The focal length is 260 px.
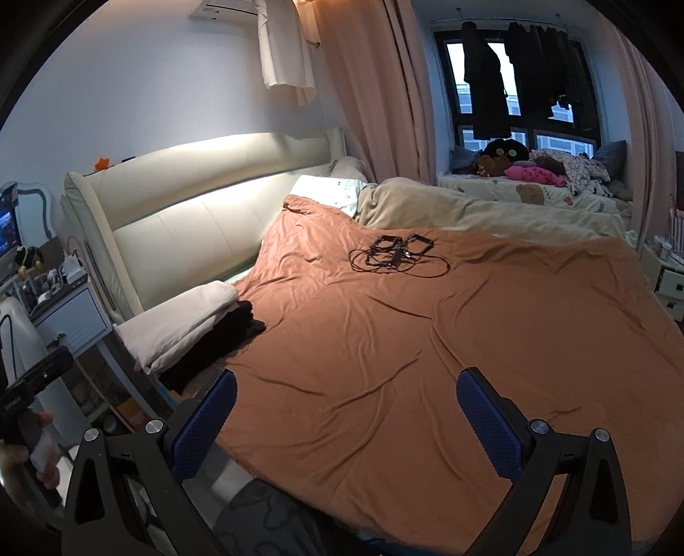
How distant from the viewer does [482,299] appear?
653 mm

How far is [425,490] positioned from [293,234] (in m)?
1.068

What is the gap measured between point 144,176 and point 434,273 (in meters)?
1.265

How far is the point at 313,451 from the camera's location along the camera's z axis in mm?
366

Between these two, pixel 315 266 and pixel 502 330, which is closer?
pixel 502 330

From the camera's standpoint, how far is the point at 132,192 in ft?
2.604

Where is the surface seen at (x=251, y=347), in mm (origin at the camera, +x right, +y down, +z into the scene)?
(-240, 137, 631)

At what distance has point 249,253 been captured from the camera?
4.249ft

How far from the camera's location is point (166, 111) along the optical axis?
34.23 inches

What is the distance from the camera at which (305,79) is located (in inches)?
52.37

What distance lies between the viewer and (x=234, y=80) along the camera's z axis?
111.8 centimetres

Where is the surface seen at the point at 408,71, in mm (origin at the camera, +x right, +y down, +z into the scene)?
(405, -1437, 1215)

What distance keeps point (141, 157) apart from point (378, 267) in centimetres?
115.3

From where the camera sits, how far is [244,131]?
131.2 centimetres

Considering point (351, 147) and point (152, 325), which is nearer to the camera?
point (152, 325)

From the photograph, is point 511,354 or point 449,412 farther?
point 511,354

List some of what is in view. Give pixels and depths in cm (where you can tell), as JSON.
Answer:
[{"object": "window", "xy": [508, 70]}, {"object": "orange blanket", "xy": [428, 351], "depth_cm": 52.9}, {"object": "black garment", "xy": [218, 342], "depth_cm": 63.4}]

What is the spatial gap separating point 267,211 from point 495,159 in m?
1.695
